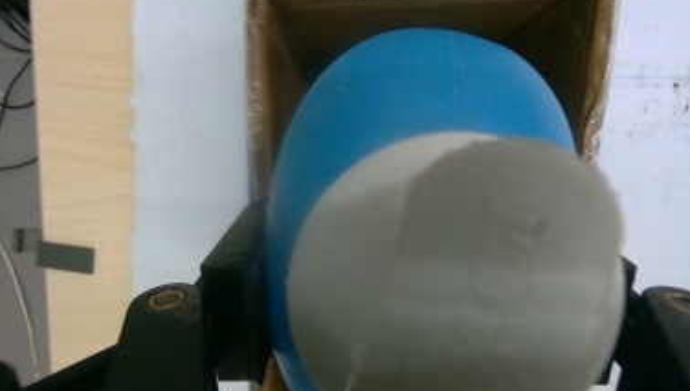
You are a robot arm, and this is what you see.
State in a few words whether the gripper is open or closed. Open around an object
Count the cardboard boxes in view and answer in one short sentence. There is one cardboard box.
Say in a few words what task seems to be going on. Moving an object into or out of a box
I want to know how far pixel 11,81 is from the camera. around 1021 mm
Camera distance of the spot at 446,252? around 60 mm
